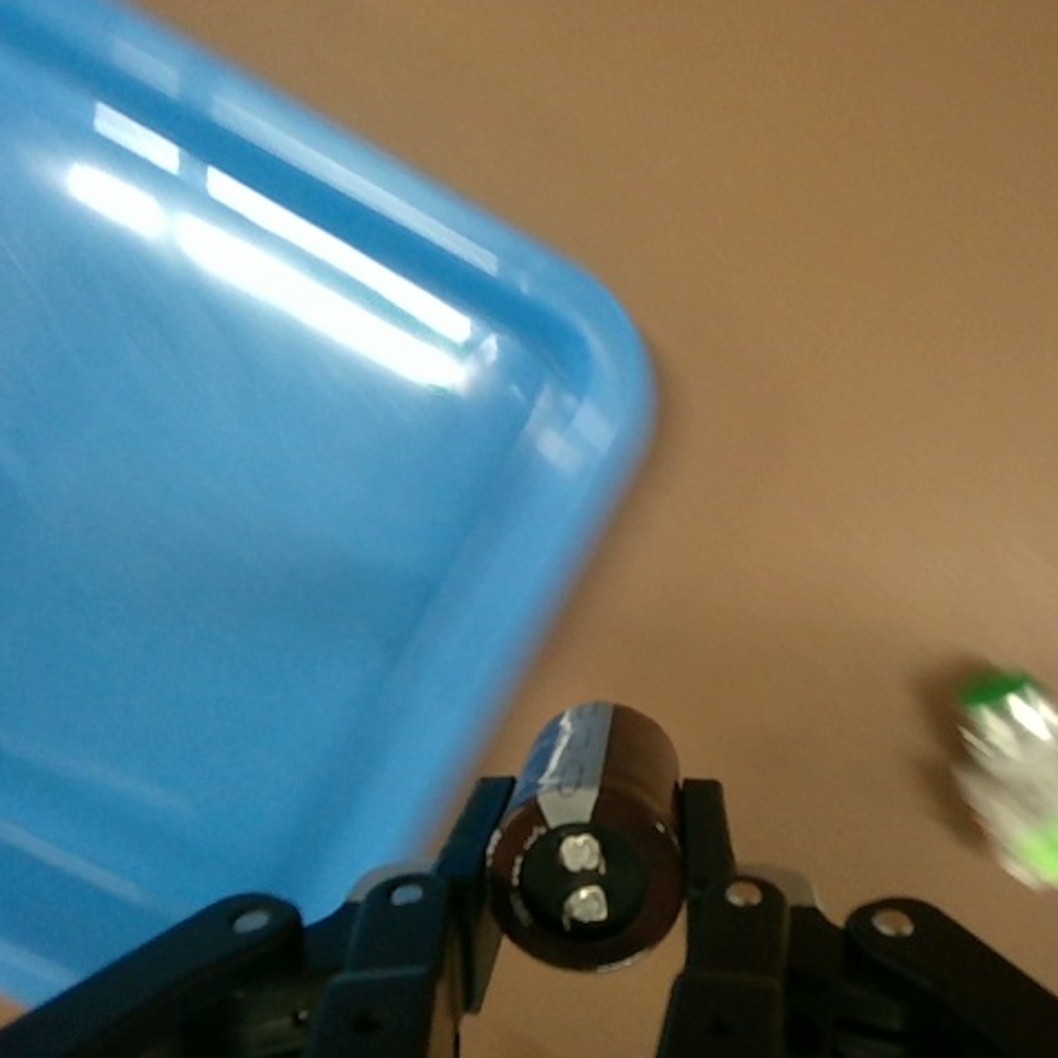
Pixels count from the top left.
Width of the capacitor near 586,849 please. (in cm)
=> About 2.8 centimeters.
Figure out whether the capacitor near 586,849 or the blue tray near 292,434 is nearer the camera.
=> It looks like the capacitor is nearer.
